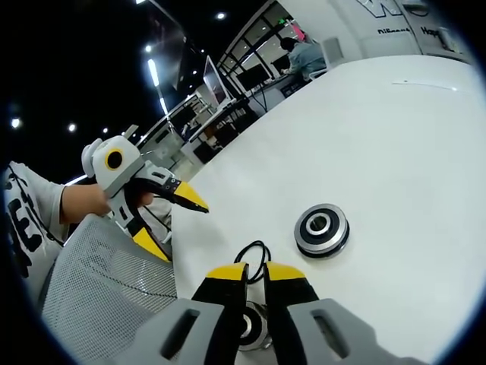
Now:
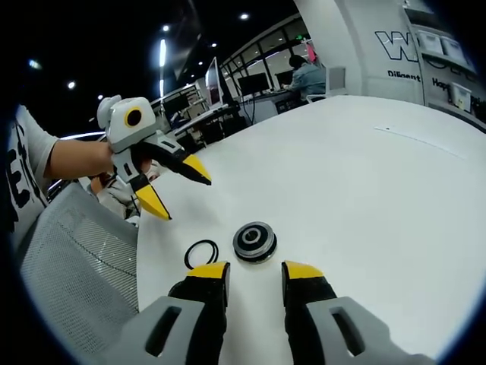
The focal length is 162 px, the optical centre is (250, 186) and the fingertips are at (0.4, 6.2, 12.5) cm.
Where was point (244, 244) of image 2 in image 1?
[311, 236]
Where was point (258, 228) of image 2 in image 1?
[325, 212]
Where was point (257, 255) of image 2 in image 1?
[331, 248]
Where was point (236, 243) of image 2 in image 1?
[299, 237]
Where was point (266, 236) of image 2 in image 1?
[337, 222]
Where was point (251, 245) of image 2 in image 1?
[321, 237]
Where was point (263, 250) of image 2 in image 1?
[337, 240]
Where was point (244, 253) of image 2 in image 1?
[311, 248]
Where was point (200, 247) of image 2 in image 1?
[249, 252]
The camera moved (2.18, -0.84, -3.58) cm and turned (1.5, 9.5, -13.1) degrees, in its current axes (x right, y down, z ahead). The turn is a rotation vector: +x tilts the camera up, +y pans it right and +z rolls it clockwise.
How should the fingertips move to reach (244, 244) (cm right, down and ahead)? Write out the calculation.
In image 1: (311, 236)
Lens distortion: too large to triangulate
Depth by eye ≈ 14.7 cm
Right of the camera ≈ -0.6 cm
Down from the camera ≈ 5.5 cm
From the fingertips = (right, down, depth) - fingertips = (-0.6, 5.5, 14.7) - (0.4, 6.2, 12.5) = (-1.0, -0.7, 2.2) cm
Would the fingertips close on that exact spot? no
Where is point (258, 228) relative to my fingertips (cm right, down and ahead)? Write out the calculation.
In image 1: (325, 212)
Lens distortion: too large to triangulate
Depth by eye ≈ 15.7 cm
Right of the camera = (x - centre x) * depth / focal length = (258 - 250) * 15.7 / 162 = 0.8 cm
Down from the camera = (y - centre y) * depth / focal length = (228 - 186) * 15.7 / 162 = 4.1 cm
From the fingertips = (right, down, depth) - fingertips = (0.8, 4.1, 15.7) - (0.4, 6.2, 12.5) = (0.4, -2.1, 3.2) cm
Would the fingertips close on that exact spot? no
